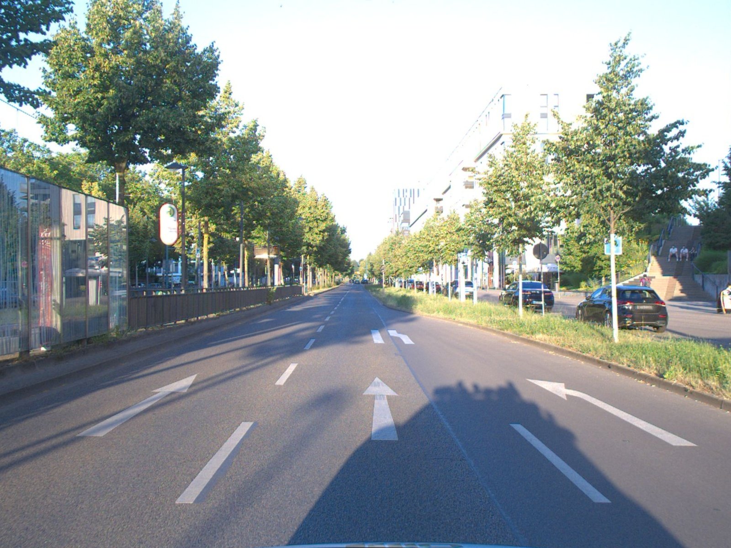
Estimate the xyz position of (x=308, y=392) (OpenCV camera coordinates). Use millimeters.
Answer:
(-820, 1624, 10669)

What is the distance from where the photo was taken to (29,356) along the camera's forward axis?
11198mm

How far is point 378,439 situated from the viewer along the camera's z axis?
7371mm

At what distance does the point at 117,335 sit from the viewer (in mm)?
14330

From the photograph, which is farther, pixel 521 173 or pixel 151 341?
pixel 521 173

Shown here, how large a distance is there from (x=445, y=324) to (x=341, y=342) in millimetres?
9023

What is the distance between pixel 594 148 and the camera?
18.2 m

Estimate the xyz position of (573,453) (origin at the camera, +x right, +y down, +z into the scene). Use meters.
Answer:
(1.95, 1.60, 6.92)

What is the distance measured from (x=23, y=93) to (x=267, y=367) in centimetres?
619

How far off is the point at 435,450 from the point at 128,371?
7.32 m

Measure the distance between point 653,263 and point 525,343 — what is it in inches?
1555

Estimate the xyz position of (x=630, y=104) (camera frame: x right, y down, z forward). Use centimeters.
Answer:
(675, -411, 1876)

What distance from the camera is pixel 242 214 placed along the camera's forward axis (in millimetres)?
32804

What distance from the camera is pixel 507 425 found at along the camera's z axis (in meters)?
8.19

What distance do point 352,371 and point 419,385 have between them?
5.68 feet

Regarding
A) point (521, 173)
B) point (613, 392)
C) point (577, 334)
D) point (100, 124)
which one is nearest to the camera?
point (613, 392)

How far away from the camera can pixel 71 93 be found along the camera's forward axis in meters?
16.5

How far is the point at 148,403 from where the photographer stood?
936 cm

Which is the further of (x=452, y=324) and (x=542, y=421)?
(x=452, y=324)

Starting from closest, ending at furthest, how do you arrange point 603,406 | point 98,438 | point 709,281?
1. point 98,438
2. point 603,406
3. point 709,281

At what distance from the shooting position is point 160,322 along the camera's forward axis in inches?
732

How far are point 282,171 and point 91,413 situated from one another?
128ft
